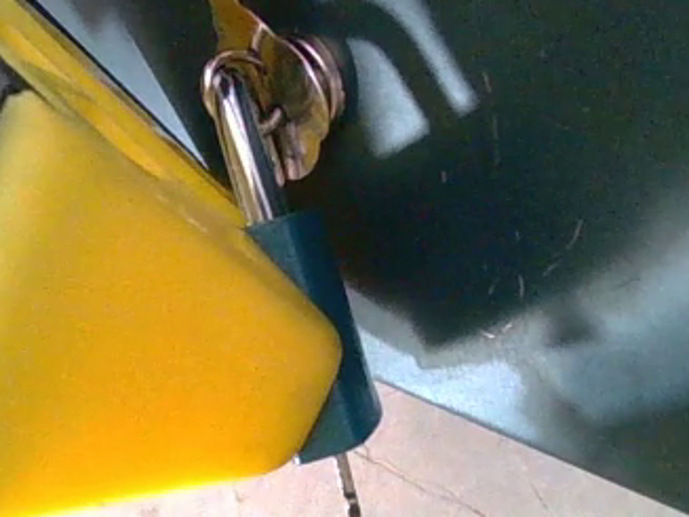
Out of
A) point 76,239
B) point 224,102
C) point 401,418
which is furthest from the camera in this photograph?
point 401,418

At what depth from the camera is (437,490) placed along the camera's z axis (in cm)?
18.9

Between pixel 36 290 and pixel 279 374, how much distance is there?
2.5 cm

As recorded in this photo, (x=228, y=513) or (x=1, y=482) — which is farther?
(x=228, y=513)

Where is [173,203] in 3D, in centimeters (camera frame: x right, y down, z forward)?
(-1.4, -0.4, 6.8)

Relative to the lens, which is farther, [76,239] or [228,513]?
[228,513]

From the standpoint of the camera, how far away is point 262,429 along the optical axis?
79 mm

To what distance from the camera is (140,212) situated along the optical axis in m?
0.07

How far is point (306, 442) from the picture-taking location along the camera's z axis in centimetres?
8.6

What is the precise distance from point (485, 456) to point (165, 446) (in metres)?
0.13

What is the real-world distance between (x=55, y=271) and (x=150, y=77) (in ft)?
0.26

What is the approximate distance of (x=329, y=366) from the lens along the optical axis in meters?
0.08

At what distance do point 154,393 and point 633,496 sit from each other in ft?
0.41

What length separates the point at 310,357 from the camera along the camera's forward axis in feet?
0.26

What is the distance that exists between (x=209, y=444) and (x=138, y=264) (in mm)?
20

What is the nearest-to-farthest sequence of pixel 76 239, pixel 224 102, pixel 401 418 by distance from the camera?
pixel 76 239, pixel 224 102, pixel 401 418

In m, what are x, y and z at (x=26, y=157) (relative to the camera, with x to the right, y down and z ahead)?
(-0.022, -0.007, 0.059)

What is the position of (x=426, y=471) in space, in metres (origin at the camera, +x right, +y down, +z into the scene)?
(0.019, 0.050, 0.193)

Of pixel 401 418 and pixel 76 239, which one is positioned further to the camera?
pixel 401 418

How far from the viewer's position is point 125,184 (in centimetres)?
6.4

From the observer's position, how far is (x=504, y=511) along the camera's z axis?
178mm

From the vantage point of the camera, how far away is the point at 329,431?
0.282 feet
